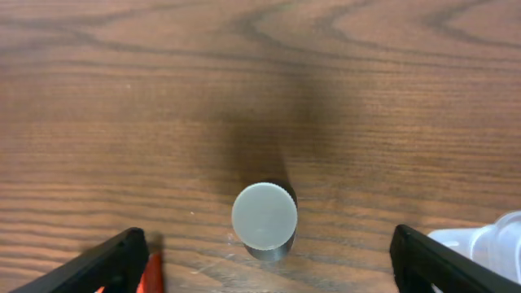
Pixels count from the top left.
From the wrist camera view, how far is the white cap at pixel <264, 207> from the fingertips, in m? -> About 0.023m from the white cap at pixel <264, 207>.
